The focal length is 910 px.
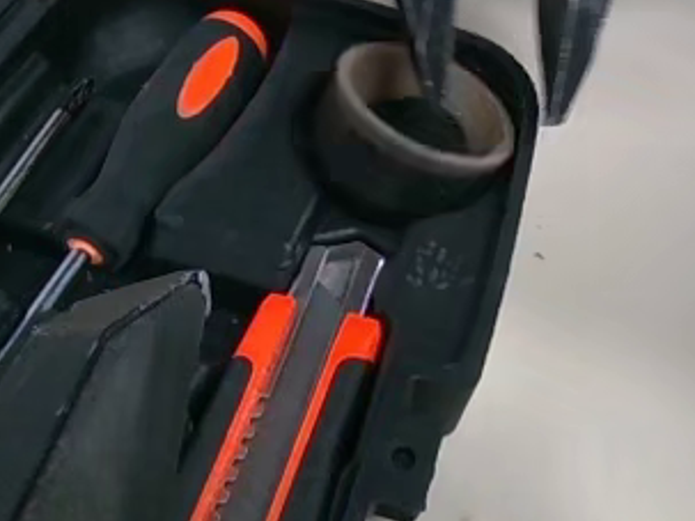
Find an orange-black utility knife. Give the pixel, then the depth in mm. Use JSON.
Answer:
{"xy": [269, 464], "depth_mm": 182}

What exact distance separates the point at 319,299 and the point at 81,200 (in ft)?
0.201

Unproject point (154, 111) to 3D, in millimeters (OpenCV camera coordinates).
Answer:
(-48, -38, 234)

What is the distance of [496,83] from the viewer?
236mm

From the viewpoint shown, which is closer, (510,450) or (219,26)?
(510,450)

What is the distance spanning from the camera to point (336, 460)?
182mm

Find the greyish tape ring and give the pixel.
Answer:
(388, 136)

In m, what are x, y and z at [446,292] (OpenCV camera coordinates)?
(0.023, 0.007, 0.205)

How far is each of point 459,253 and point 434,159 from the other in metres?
0.026

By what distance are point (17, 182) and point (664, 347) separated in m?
0.161

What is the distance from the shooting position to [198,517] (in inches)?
6.92

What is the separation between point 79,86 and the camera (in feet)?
0.802

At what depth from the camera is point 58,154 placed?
0.236 metres

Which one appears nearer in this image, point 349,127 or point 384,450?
point 384,450

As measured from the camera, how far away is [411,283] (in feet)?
0.681

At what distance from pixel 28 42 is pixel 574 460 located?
0.571 ft

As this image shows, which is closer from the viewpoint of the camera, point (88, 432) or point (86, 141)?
point (88, 432)

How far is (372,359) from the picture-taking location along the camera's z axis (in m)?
0.197

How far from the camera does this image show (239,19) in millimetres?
256
